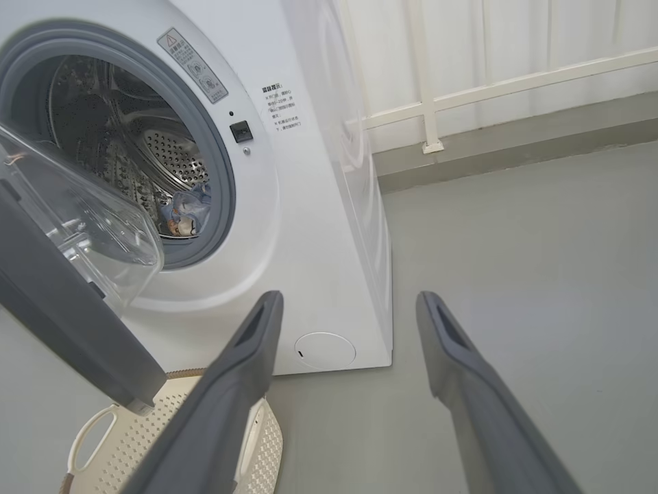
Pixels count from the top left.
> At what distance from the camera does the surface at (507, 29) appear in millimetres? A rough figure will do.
942 millimeters
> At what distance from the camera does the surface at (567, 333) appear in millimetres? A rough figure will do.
527 millimeters
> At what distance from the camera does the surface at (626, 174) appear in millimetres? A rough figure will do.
838 millimeters
